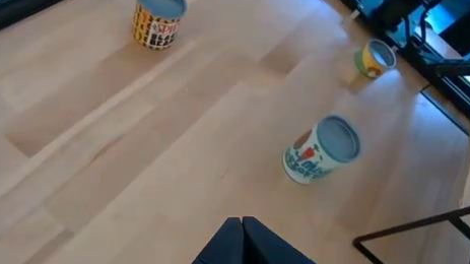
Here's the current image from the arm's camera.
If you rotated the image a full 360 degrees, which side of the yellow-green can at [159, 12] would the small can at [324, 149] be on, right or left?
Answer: Right.
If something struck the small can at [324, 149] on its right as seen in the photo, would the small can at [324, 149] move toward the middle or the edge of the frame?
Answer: The middle.
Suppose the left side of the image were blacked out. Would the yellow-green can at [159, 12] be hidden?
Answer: Yes.
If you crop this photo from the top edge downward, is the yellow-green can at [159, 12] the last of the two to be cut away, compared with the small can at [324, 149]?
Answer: No.
